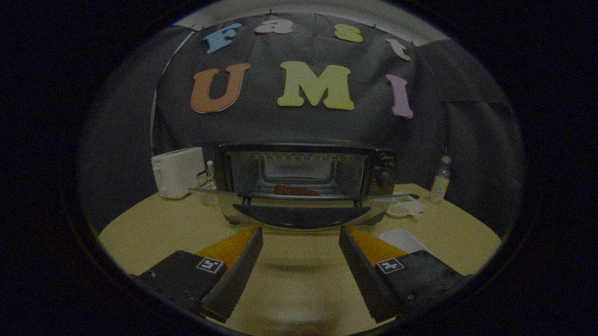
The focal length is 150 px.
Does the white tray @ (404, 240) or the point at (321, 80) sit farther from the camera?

The point at (321, 80).

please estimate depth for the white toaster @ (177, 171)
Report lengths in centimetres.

34.8 centimeters.

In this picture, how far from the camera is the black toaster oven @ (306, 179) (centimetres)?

47.4 centimeters.

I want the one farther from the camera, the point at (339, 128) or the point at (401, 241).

The point at (339, 128).

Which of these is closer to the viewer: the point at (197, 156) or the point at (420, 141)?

The point at (197, 156).

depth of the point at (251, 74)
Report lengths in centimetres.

51.6 centimeters.

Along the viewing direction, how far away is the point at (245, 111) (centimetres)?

55.8 centimeters.

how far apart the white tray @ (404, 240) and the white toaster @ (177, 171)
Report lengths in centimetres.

62.4 centimeters.

